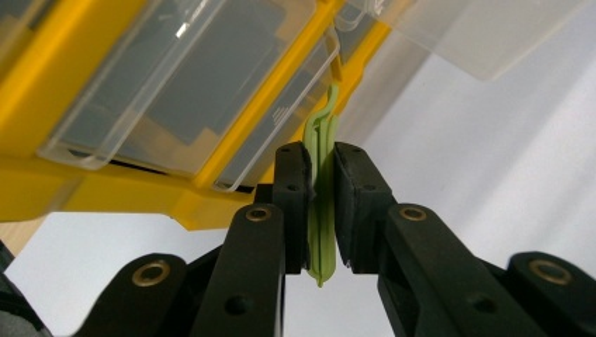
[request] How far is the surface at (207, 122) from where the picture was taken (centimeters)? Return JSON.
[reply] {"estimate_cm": 14.3}
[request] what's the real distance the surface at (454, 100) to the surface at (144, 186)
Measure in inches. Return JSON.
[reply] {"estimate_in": 9.5}
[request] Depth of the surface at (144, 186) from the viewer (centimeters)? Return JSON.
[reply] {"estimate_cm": 12.0}
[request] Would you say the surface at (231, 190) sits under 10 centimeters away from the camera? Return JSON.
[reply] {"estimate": false}
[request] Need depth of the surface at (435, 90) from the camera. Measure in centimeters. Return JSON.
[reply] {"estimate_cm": 25.7}
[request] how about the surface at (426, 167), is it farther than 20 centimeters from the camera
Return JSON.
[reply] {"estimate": true}
